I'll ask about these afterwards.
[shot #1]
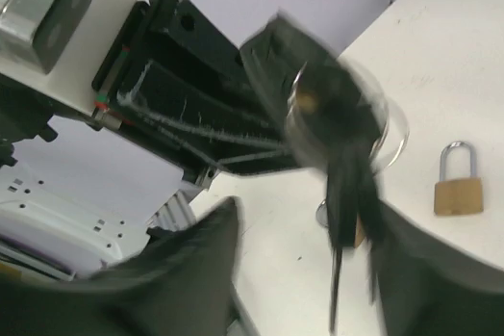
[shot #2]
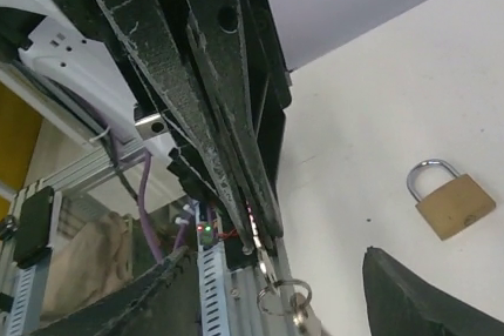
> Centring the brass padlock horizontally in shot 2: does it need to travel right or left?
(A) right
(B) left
(B)
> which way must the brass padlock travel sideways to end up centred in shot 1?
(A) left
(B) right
(A)
